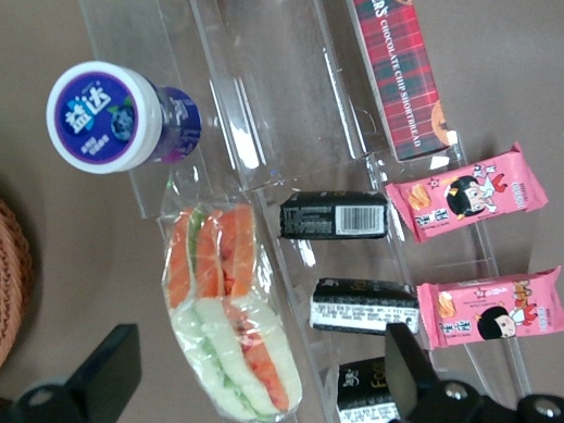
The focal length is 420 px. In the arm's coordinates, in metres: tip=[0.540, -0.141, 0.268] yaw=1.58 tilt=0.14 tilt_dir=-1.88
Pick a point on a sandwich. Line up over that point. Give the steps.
Sandwich: pixel (225, 314)
Where the gripper would land: (321, 212)
Offset right in the picture ≈ -0.026 m
Offset up in the picture ≈ -0.010 m
Picture right, in the arm's axes = (cos(yaw), sin(yaw)) = (cos(1.58), sin(1.58)) = (-0.009, 1.000)
Picture up, in the arm's axes = (-sin(yaw), cos(yaw)) = (-1.000, -0.009)
Move = offset right * picture right + offset up * picture up = -0.026 * (-0.009, 1.000) + (-0.010) * (-1.000, -0.009) = (0.010, -0.026) m
New position = tip + move = (0.540, -0.141) + (0.010, -0.026) = (0.550, -0.167) m
Distance to move = sqrt(0.010^2 + (-0.026)^2) = 0.028 m
Lined up before the move (within 0.02 m)? 0.028 >= 0.02, so no
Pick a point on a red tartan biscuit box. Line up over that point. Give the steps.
Red tartan biscuit box: pixel (391, 41)
Where the gripper would land: (321, 212)
Offset right in the picture ≈ 0.060 m
Offset up in the picture ≈ 0.139 m
Picture right, in the arm's axes = (cos(yaw), sin(yaw)) = (cos(1.58), sin(1.58)) = (-0.009, 1.000)
Picture up, in the arm's axes = (-sin(yaw), cos(yaw)) = (-1.000, -0.009)
Move = offset right * picture right + offset up * picture up = 0.060 * (-0.009, 1.000) + 0.139 * (-1.000, -0.009) = (-0.140, 0.059) m
New position = tip + move = (0.540, -0.141) + (-0.140, 0.059) = (0.400, -0.082) m
Distance to move = sqrt((-0.140)^2 + 0.059^2) = 0.152 m
Lined up before the move (within 0.02 m)? 0.152 >= 0.02, so no
